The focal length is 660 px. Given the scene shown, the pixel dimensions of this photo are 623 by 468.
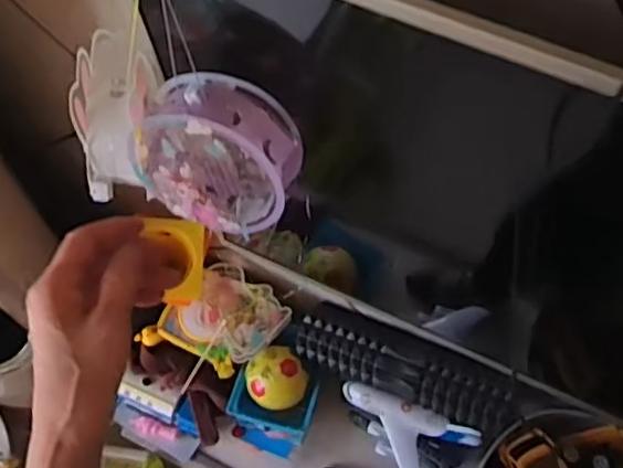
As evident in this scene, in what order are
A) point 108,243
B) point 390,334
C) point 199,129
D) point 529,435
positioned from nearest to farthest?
point 108,243 → point 199,129 → point 529,435 → point 390,334

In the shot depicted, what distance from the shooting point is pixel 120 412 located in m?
1.425

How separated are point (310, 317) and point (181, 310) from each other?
0.263 metres

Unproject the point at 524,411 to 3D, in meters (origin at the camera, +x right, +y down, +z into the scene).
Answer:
(0.389, 0.325, 1.203)

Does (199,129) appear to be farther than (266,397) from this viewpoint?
No

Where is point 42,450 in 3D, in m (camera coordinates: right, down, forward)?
(-0.148, 0.120, 0.362)

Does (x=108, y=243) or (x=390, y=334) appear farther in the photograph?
(x=390, y=334)

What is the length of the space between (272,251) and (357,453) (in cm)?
47.7

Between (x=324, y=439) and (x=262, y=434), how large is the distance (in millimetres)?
146

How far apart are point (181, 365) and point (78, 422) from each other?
1029 millimetres

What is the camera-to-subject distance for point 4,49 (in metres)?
1.193

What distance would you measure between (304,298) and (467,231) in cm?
83.8

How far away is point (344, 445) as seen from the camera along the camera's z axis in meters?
1.437

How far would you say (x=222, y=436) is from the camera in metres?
1.390

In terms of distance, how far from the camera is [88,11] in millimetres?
852

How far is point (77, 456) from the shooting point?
1.206 ft

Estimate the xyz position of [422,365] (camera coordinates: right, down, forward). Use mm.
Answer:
(210, 249, 1241)

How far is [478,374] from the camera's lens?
1.226m

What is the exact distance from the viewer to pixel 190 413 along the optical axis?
54.14 inches

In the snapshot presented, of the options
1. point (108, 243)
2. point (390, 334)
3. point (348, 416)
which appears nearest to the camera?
point (108, 243)

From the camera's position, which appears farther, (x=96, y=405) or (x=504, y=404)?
(x=504, y=404)

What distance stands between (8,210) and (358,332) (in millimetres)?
689

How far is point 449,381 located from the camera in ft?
4.046
